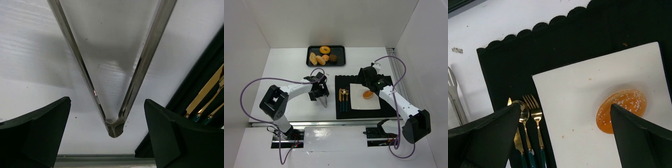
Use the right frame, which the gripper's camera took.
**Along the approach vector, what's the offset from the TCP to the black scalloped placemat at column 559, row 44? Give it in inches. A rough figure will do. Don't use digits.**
six inches

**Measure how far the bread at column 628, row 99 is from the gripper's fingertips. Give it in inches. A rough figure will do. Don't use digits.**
five inches

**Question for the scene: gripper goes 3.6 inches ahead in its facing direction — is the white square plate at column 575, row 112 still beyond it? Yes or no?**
no

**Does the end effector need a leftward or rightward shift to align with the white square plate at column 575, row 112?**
right

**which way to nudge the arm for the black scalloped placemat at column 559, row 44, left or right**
left

